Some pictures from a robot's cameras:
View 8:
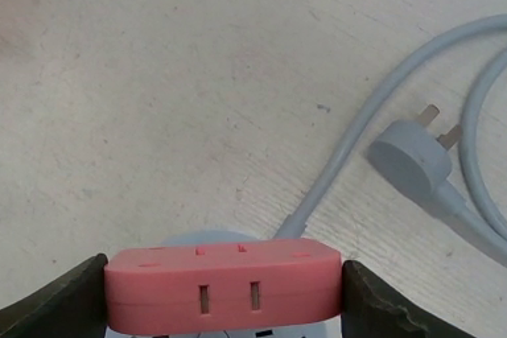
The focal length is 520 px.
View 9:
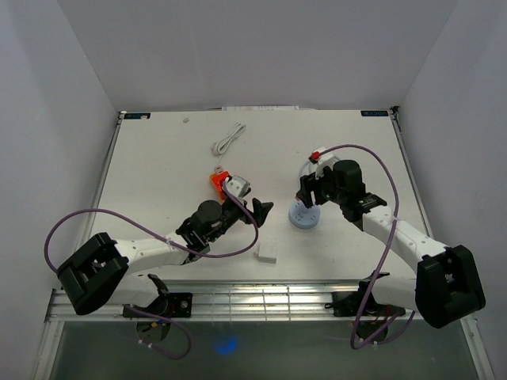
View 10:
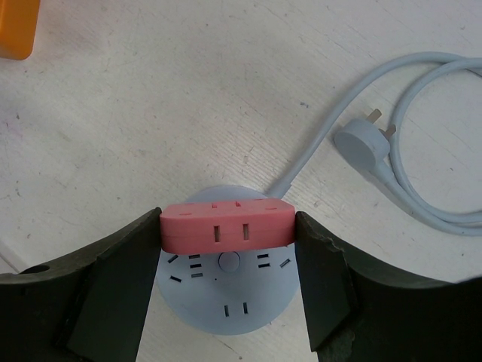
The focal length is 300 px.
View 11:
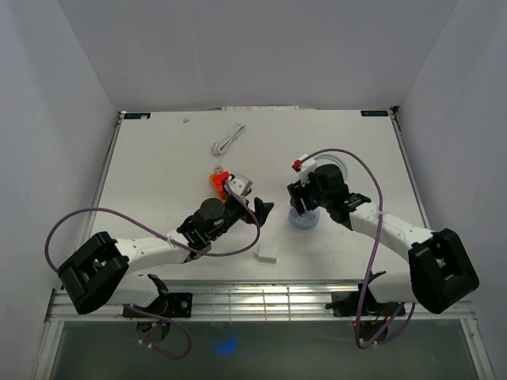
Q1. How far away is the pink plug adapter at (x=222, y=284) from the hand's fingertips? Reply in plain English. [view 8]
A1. The separation between the fingertips and the pink plug adapter at (x=222, y=284) measures 20 mm.

